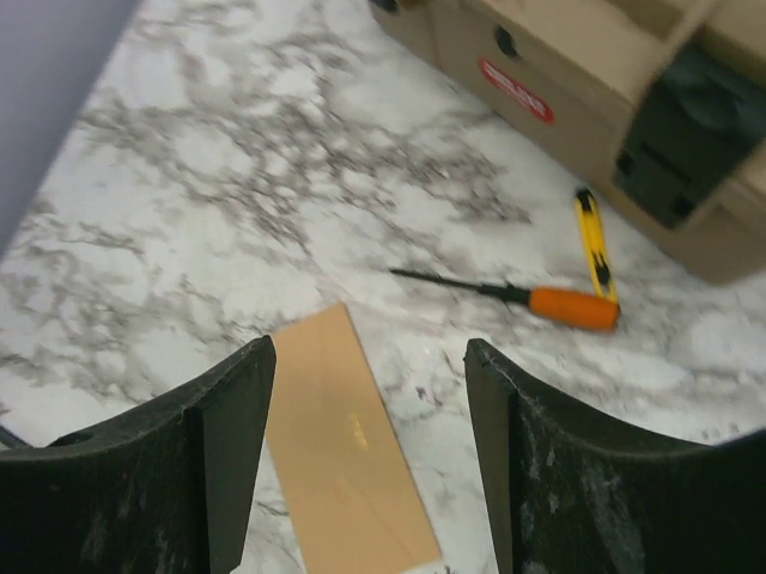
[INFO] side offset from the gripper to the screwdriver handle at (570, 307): 14.5 cm right
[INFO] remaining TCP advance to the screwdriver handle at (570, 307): 13.5 cm
